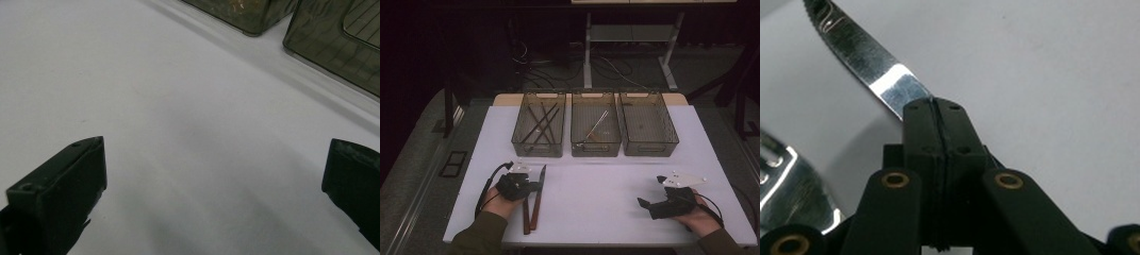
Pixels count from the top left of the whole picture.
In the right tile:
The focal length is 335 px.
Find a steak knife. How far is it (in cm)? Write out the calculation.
Location: (863, 59)
Edge pixels: (841, 63), (868, 34)
Apparent span = √((868 − 841)² + (63 − 34)²) = 40 px
Physical span ≈ 1.4 cm
Depth = focal length × physical span / apparent span = 335 × 1.4 / 40 = 11.7 cm
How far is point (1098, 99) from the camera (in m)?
0.129
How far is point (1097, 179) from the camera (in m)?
0.117
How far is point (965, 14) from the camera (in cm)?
13.9
